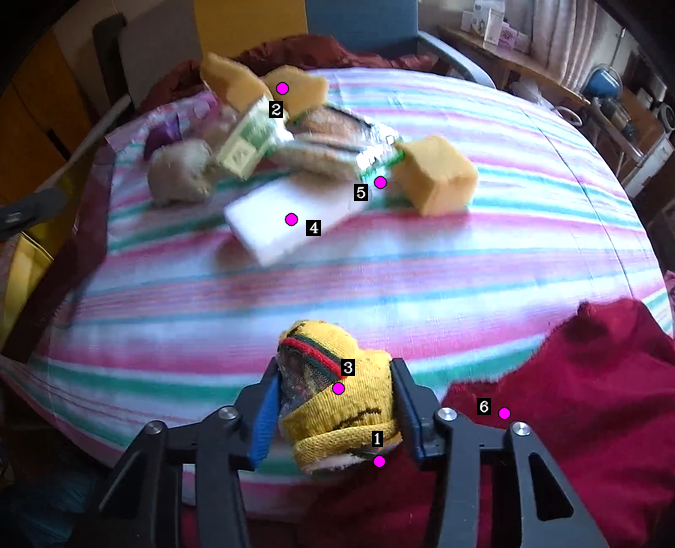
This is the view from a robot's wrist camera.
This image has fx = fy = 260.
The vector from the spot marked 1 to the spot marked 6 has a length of 8 centimetres.
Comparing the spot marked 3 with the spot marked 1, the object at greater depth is the spot marked 1.
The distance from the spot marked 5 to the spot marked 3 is 17 centimetres.
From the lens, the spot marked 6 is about 11 centimetres away.
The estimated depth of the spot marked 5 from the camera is 20 centimetres.
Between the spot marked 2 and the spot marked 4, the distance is 19 centimetres.
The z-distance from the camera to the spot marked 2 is 21 centimetres.
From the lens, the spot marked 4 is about 16 centimetres away.
